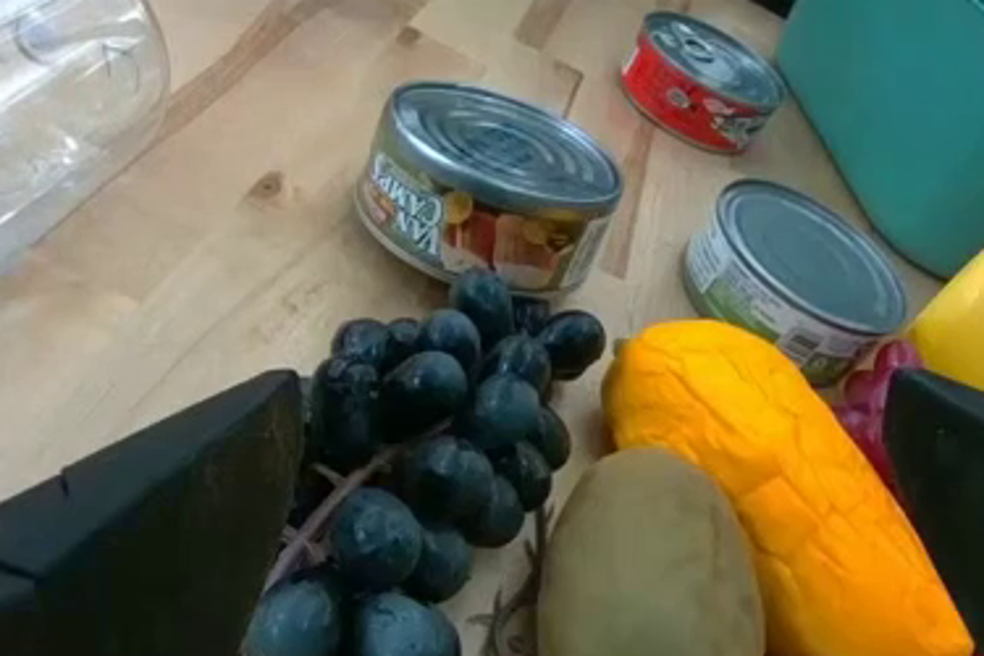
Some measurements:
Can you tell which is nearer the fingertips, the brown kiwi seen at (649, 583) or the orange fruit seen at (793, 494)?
brown kiwi
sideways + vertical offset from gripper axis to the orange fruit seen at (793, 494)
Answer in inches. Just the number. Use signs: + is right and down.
[2, 3]
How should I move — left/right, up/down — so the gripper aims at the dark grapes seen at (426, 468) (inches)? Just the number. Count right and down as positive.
[-1, 2]
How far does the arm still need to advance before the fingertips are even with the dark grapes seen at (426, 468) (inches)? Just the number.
2
